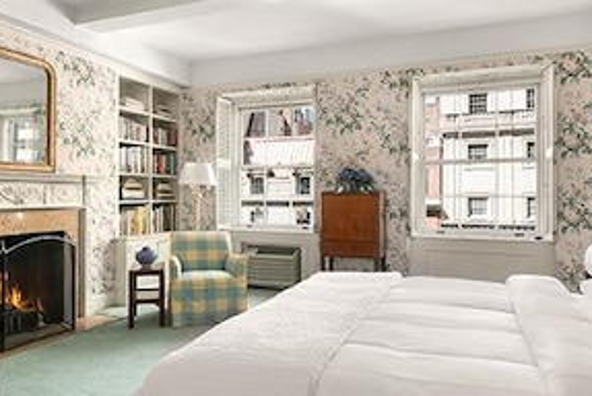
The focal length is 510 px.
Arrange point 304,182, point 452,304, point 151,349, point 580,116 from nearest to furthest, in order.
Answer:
point 452,304 → point 151,349 → point 580,116 → point 304,182

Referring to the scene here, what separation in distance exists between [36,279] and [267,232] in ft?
8.60

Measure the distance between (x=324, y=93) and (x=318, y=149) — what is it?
0.61 m

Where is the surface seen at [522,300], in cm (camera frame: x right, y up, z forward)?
(98, -44, 233)

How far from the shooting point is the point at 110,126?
4938 millimetres

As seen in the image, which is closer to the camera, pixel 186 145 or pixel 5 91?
pixel 5 91

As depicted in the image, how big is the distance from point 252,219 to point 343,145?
1.52m

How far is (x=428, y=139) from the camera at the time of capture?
552cm

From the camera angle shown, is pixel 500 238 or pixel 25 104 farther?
pixel 500 238

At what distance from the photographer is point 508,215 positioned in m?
5.34

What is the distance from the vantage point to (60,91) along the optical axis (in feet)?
14.1

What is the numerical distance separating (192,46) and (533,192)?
3.78 m

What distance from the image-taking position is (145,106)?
558 cm

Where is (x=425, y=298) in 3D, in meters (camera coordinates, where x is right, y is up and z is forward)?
(0.61, -0.48, 2.54)

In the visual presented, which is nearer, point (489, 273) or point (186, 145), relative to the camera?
point (489, 273)

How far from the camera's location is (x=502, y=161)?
5344mm

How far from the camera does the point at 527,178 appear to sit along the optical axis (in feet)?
17.3

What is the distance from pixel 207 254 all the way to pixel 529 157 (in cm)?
330

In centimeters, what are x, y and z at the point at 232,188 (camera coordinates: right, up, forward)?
(-82, 12, 629)

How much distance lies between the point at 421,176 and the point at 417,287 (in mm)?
2822

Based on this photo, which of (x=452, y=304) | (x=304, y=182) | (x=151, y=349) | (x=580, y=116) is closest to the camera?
(x=452, y=304)

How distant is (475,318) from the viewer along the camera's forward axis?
85.3 inches

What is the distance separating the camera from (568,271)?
488 centimetres
